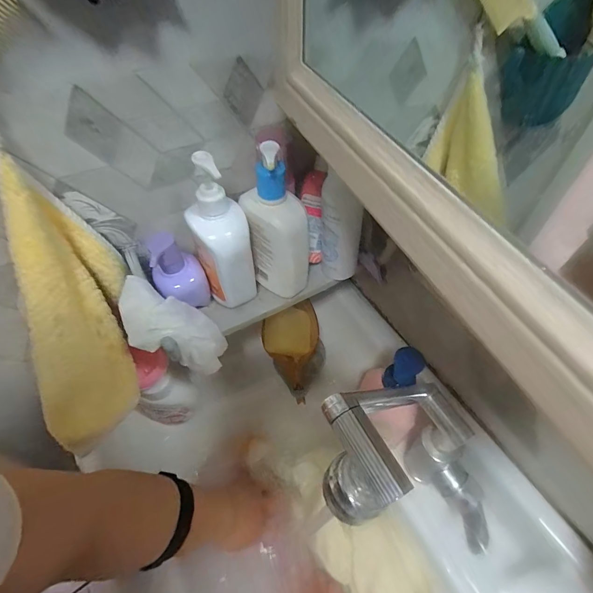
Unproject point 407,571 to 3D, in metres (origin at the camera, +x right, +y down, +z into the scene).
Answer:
(0.144, 0.357, 0.452)

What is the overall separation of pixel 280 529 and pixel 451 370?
0.327 metres

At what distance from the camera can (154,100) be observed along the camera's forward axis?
333mm

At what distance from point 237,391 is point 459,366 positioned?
33.9cm

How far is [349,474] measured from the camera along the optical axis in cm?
25.5

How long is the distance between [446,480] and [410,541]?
118 millimetres

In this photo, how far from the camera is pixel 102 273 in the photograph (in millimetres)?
383

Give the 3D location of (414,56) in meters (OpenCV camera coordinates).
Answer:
(0.128, -0.261, 0.383)

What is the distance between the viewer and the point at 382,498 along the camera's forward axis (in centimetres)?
22.5

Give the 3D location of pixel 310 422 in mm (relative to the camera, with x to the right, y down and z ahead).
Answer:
(22, 200, 556)

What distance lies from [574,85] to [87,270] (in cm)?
59.2

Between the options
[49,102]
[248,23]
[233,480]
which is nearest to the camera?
[49,102]

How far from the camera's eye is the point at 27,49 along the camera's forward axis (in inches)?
11.31

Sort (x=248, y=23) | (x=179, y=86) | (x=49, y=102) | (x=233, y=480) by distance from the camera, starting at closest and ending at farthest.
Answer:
1. (x=49, y=102)
2. (x=179, y=86)
3. (x=248, y=23)
4. (x=233, y=480)

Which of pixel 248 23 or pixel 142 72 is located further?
pixel 248 23

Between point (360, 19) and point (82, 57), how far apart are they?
0.248 m

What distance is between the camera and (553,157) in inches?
21.94

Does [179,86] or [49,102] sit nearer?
[49,102]

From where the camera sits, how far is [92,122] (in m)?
0.322

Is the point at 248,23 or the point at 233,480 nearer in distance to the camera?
the point at 248,23

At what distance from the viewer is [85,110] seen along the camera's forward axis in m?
0.313

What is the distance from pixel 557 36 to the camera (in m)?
0.384

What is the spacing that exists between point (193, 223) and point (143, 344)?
5.36 inches
